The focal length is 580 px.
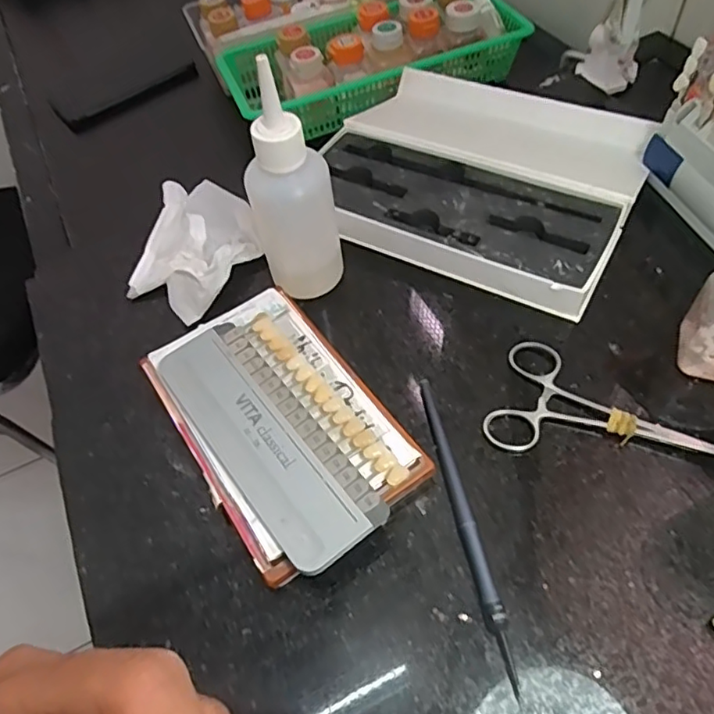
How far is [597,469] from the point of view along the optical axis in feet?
0.968

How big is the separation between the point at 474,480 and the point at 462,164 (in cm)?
22.6

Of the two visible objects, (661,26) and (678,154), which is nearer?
(678,154)

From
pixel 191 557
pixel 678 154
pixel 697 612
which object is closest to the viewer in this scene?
pixel 697 612

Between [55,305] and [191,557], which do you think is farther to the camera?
[55,305]

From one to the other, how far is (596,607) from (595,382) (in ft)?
0.398

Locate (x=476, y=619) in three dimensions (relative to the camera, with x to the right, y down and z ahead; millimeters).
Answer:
(53, 117, 261)

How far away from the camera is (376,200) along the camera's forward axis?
390 millimetres

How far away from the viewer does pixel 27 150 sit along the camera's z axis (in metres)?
0.615

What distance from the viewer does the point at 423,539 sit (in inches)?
11.12

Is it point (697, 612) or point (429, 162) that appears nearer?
point (697, 612)

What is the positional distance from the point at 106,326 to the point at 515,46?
0.475 metres

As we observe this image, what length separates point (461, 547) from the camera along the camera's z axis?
0.278 metres

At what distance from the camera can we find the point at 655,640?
249 mm

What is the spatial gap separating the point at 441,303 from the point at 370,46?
0.334 m

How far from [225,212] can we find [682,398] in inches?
12.37

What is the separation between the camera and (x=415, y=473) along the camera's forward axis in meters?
0.286

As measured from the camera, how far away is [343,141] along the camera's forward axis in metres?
0.431

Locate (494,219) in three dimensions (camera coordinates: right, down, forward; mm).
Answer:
(88, -88, 371)

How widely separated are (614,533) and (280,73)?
0.516 meters

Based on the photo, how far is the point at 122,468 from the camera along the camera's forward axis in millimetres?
319

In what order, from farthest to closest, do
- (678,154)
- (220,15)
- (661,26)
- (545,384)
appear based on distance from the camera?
(220,15), (661,26), (678,154), (545,384)

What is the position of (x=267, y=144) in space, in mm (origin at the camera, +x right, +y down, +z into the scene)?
(-45, -106, 290)
